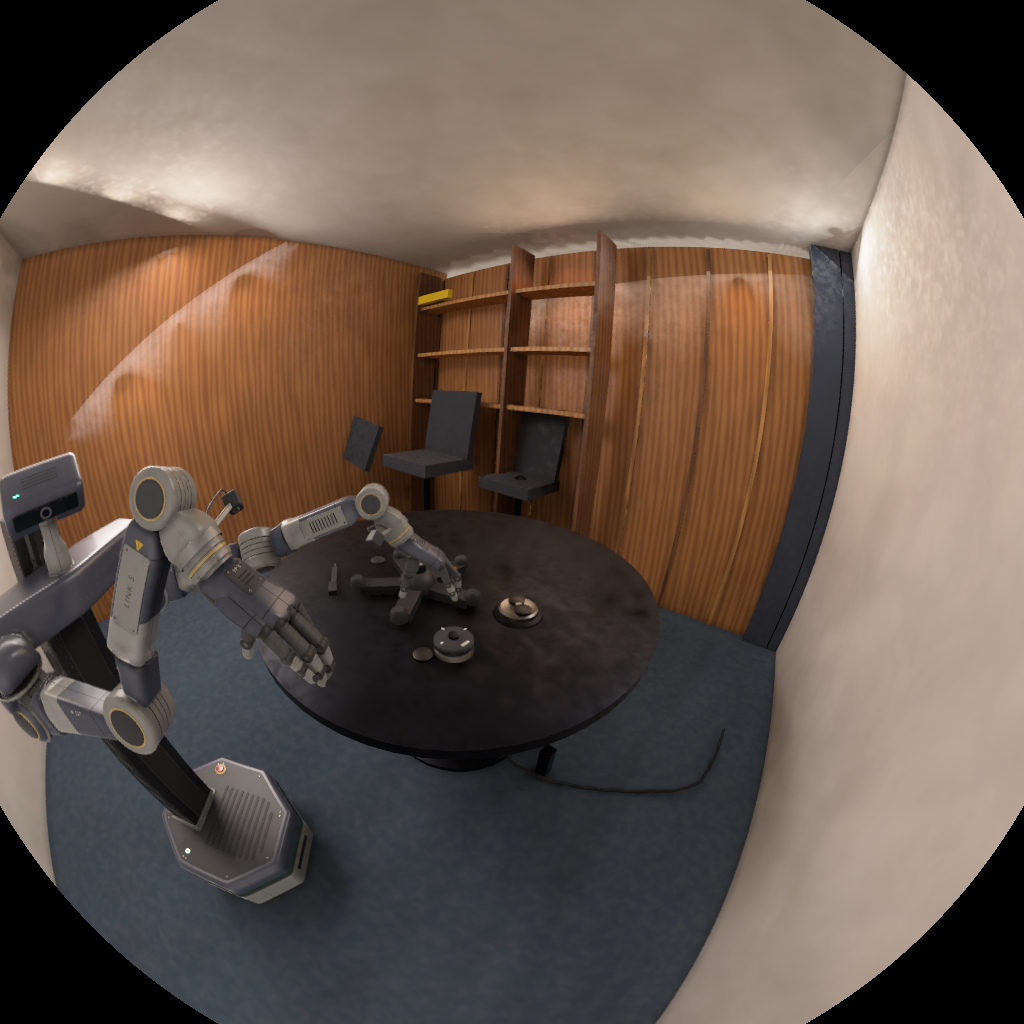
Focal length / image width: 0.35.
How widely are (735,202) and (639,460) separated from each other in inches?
71.68

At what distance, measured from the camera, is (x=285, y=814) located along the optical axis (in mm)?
656

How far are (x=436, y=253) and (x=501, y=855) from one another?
153.97 inches

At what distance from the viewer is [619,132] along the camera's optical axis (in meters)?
0.83

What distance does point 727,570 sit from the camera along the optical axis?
6.836 ft

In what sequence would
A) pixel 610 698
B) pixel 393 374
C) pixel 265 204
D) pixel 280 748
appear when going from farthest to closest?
pixel 393 374 > pixel 265 204 > pixel 280 748 > pixel 610 698

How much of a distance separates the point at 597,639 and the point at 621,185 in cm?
216.4

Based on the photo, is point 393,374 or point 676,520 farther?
point 393,374

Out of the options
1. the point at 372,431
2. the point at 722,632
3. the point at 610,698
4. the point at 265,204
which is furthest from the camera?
the point at 372,431

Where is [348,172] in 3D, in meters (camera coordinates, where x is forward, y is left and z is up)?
(1.132, 0.874, 1.814)

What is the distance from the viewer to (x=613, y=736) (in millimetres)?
1381

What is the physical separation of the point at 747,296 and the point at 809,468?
3.700 feet

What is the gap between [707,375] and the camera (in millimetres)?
1916

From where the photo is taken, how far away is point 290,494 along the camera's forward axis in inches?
100.40

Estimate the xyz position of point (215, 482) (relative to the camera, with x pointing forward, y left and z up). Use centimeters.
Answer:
(199.8, 220.6, 21.9)

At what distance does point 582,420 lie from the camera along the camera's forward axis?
8.334ft

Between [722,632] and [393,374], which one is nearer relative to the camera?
[722,632]

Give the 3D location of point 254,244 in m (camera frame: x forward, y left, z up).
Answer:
(1.607, 1.913, 1.988)

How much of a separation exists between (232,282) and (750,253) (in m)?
3.54

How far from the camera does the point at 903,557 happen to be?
1.976 feet

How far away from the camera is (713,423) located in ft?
6.47

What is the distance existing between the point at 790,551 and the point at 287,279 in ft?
13.23

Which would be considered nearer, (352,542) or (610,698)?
(610,698)
